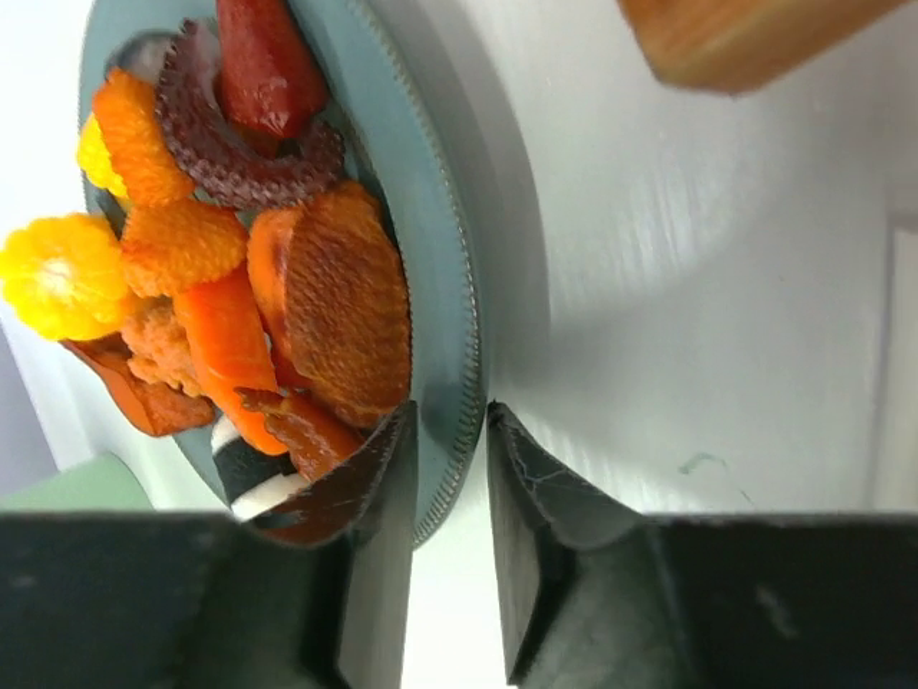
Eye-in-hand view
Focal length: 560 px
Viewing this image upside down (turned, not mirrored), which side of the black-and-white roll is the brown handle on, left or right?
left
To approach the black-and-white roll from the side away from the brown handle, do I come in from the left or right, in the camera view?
left
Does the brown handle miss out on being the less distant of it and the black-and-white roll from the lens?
no
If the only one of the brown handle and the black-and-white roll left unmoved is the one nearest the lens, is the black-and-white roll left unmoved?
no
